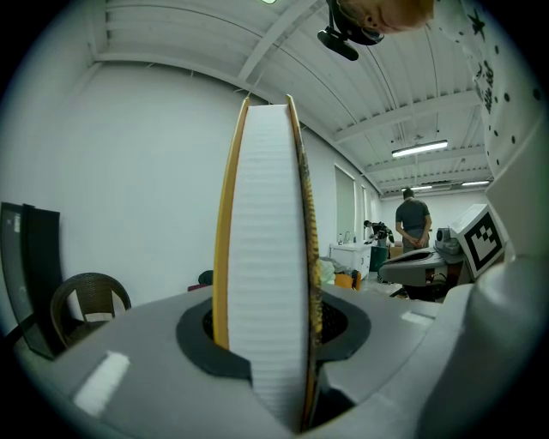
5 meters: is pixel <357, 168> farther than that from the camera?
No.
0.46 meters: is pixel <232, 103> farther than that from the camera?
Yes.
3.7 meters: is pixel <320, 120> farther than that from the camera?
No.
